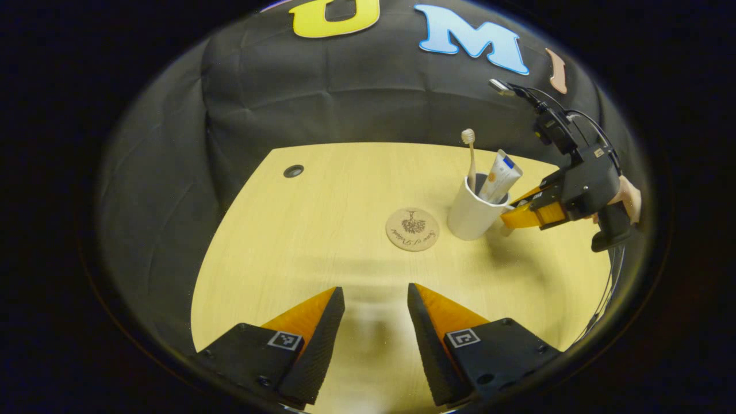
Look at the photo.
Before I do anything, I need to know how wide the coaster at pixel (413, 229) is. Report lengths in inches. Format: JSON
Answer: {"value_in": 4.2}
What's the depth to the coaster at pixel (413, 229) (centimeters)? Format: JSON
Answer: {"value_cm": 34.1}
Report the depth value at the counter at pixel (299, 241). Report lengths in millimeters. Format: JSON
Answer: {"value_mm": 337}
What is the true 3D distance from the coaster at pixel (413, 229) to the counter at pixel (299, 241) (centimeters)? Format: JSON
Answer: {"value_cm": 22.2}
